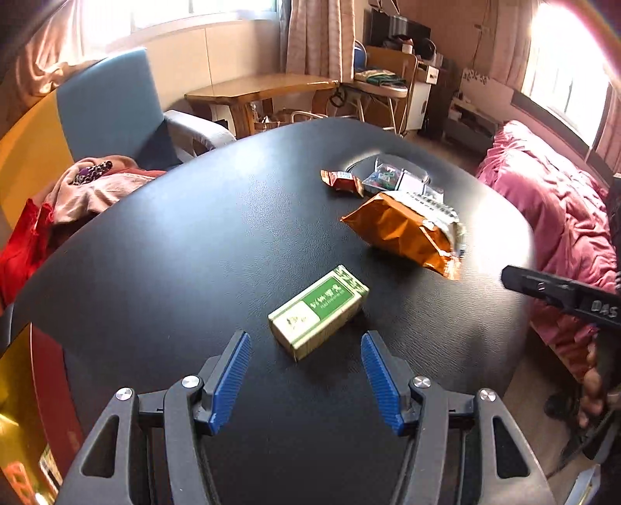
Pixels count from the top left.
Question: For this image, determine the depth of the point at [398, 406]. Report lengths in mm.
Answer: 66 mm

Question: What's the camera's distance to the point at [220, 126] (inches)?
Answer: 19.5 in

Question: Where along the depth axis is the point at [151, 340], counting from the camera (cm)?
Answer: 17.8 cm

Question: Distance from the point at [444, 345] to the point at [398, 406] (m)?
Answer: 0.146 m

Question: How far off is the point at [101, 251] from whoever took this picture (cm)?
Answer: 24.2 cm

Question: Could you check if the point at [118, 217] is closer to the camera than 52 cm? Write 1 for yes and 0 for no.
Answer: 1

